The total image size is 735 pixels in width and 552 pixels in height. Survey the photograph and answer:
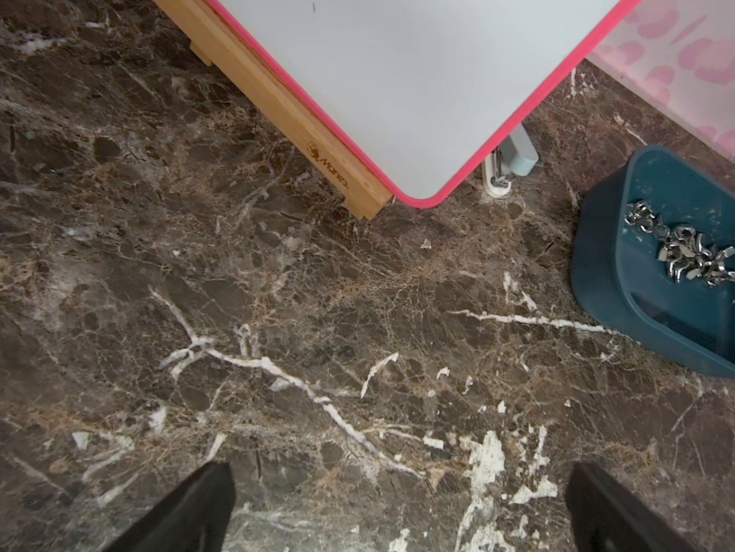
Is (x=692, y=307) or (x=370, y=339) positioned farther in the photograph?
(x=692, y=307)

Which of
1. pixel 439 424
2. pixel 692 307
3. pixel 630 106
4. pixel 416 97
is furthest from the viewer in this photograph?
pixel 630 106

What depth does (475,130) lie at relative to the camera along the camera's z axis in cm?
19.8

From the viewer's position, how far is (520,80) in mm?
174

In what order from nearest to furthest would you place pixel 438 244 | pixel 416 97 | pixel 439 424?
pixel 416 97
pixel 439 424
pixel 438 244

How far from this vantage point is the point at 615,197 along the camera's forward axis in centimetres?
30.3

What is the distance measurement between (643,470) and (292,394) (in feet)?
1.093

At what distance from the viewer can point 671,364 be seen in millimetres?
344

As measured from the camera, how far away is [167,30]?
285 mm

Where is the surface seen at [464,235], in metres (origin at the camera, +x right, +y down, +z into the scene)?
(0.089, -0.034, 0.314)

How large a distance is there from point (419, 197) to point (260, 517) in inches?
8.83

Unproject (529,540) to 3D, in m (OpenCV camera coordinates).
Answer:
(0.133, 0.201, 0.275)

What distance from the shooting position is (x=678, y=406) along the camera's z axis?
1.105 ft

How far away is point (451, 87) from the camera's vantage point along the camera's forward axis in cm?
19.2

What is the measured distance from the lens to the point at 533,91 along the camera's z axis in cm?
17.3

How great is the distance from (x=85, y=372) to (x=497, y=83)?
0.287m

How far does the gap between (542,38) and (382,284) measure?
0.182 m

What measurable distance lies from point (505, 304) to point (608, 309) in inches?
3.67

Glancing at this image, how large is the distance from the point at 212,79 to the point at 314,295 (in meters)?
0.174

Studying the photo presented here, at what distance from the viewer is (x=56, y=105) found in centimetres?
25.8

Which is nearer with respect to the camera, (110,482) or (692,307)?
(110,482)

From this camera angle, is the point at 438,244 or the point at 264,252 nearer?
the point at 264,252

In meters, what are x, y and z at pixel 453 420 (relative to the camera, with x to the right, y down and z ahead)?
(0.070, 0.109, 0.280)
